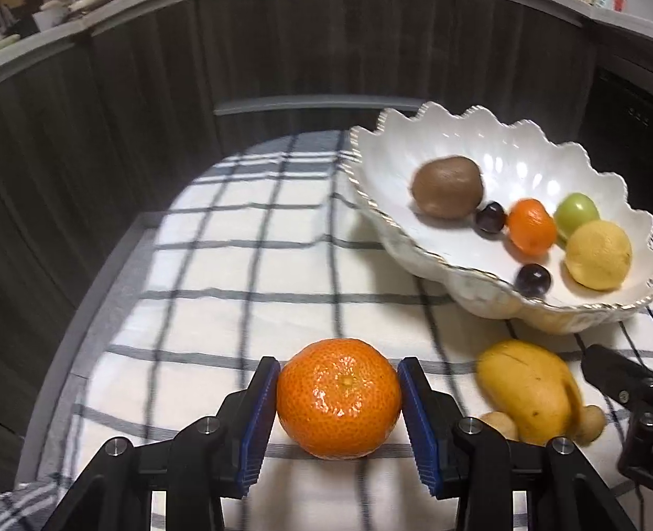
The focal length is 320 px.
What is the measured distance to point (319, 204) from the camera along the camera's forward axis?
294 millimetres

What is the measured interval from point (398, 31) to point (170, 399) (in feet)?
2.546

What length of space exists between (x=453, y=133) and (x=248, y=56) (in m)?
0.587

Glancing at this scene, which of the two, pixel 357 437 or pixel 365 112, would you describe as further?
pixel 365 112

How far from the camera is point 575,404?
0.387 ft

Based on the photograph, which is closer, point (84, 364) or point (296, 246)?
point (296, 246)

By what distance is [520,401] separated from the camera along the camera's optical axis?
0.131 meters

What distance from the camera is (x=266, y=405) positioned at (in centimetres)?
9.0

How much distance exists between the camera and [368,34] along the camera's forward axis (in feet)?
1.939

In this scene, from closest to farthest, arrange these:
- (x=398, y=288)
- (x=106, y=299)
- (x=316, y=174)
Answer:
(x=398, y=288) → (x=316, y=174) → (x=106, y=299)

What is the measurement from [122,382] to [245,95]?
75.0 centimetres

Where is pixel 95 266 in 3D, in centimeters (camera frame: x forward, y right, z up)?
(79.6, -70.1, 0.8)

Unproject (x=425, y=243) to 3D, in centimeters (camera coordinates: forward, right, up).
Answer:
(24.2, 7.6, 1.8)

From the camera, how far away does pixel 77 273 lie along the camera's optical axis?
711mm

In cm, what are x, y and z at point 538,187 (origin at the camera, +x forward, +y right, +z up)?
(28.8, 22.8, 8.9)

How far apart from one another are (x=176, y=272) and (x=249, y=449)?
20.3cm

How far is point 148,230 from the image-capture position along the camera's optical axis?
3.505 feet

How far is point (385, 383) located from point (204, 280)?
17.5cm

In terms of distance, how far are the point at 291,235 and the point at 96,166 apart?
860 mm

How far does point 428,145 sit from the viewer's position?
30.7cm

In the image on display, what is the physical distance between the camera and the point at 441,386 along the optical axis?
0.168 meters

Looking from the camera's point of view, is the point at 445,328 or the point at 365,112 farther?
the point at 365,112

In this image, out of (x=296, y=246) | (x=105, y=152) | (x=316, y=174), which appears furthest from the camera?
(x=105, y=152)
